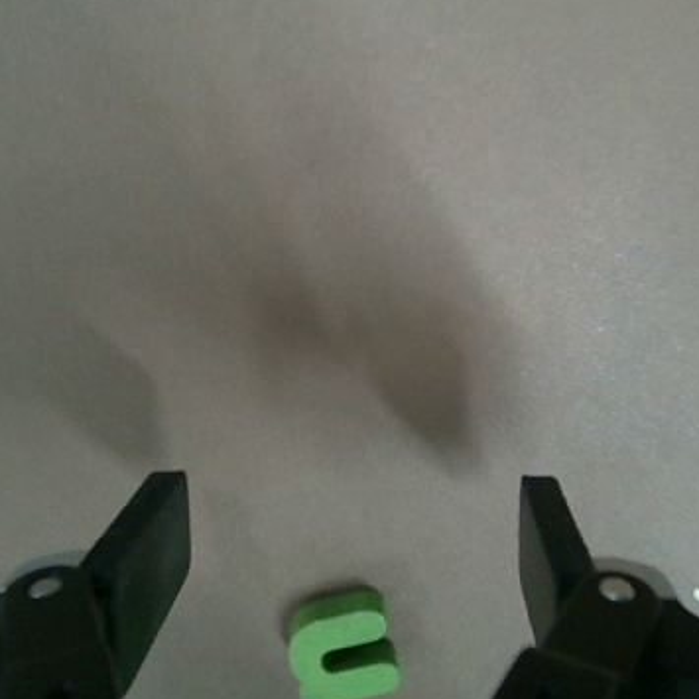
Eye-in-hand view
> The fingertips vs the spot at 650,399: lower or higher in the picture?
lower
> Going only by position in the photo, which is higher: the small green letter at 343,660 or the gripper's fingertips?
the gripper's fingertips
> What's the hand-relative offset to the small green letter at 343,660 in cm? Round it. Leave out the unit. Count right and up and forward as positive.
(+0, -4, +1)
